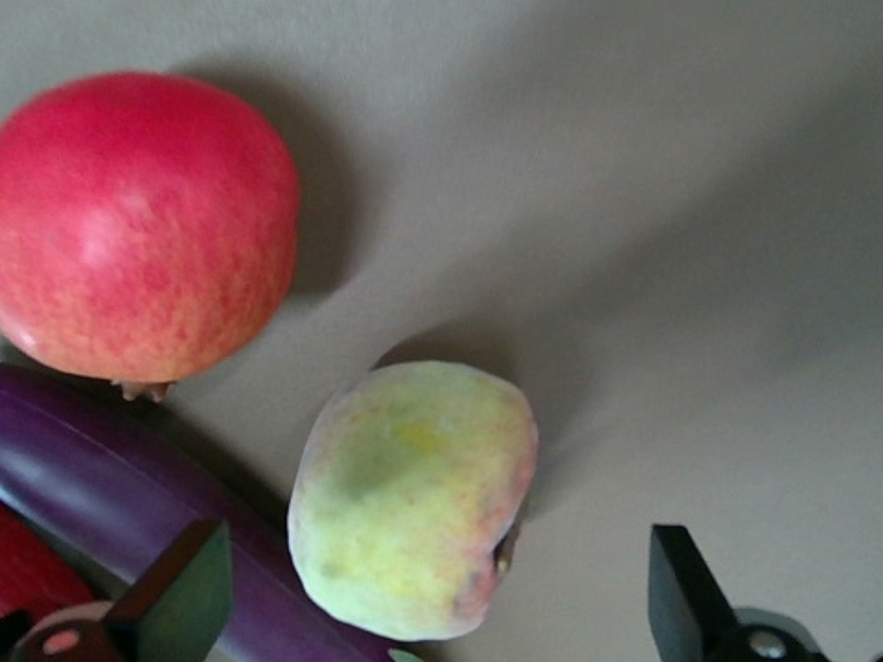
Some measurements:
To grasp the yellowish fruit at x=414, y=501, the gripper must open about 6.0 cm.
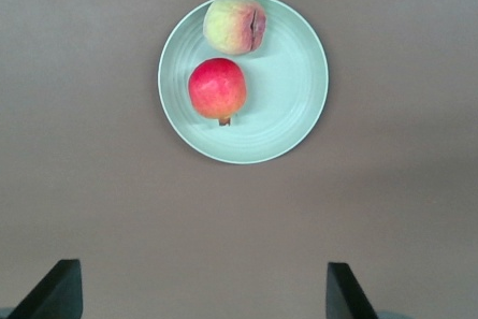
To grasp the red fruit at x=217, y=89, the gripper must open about 7.3 cm.
